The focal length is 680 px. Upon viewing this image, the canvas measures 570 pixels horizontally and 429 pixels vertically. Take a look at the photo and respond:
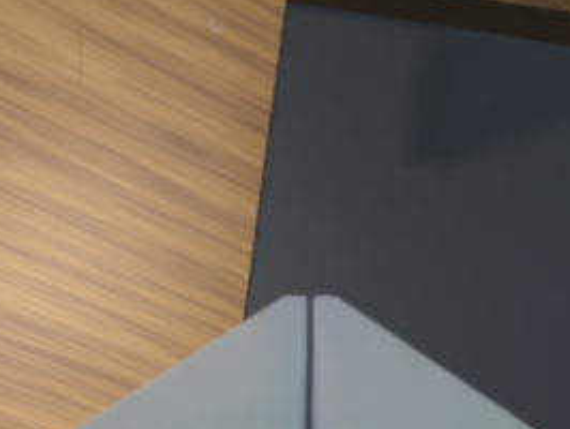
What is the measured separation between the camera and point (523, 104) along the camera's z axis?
0.11 m

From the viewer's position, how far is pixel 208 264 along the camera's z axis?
181mm

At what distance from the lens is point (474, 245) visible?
5.02 inches

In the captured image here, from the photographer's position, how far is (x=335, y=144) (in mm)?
119

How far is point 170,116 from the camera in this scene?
0.16 m

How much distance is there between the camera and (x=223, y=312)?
7.39 inches

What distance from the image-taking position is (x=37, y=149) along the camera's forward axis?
0.549 feet
